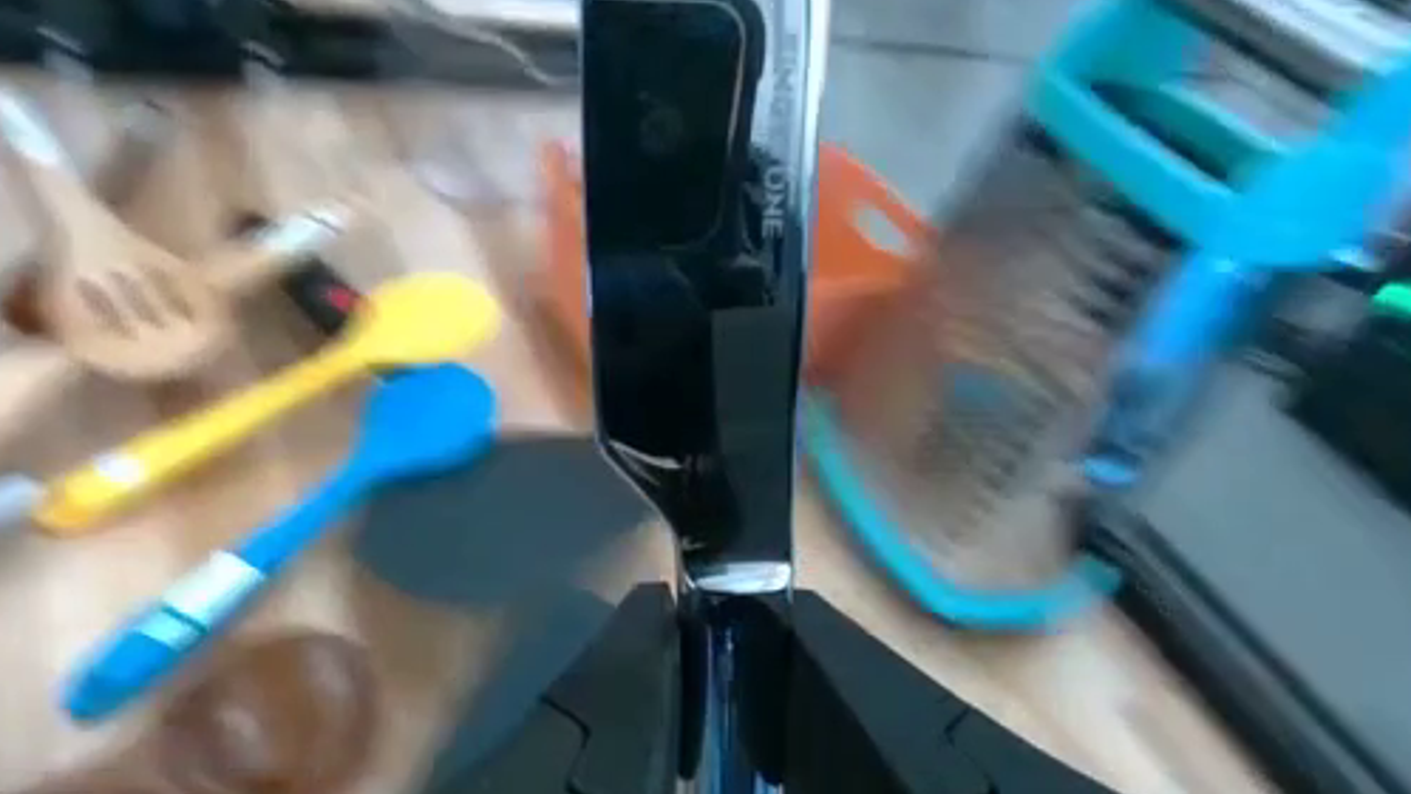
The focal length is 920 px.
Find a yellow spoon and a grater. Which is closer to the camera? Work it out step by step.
Yellow spoon: pixel (426, 319), depth: about 41.4 cm
Grater: pixel (1188, 171), depth: about 29.5 cm
Comparison: 29.5 < 41.4
Answer: grater
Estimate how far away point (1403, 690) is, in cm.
184.6
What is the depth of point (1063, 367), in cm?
33.6
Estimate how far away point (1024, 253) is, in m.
0.35
